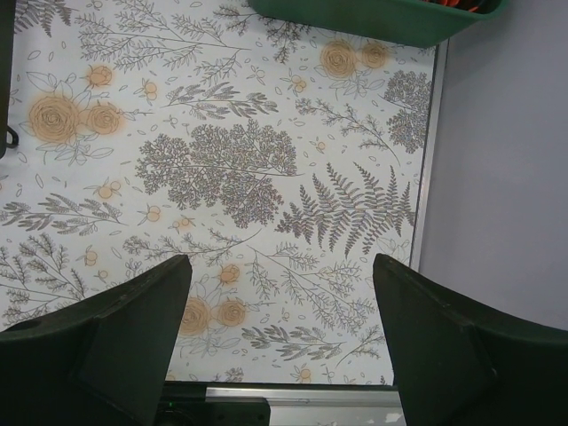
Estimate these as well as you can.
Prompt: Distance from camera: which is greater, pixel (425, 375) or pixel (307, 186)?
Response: pixel (307, 186)

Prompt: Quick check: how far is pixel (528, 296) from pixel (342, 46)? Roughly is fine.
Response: around 0.29 metres

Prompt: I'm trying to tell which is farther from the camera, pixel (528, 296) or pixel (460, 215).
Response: pixel (460, 215)

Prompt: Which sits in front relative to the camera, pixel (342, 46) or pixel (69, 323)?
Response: pixel (69, 323)

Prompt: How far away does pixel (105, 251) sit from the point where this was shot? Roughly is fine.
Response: around 0.32 metres

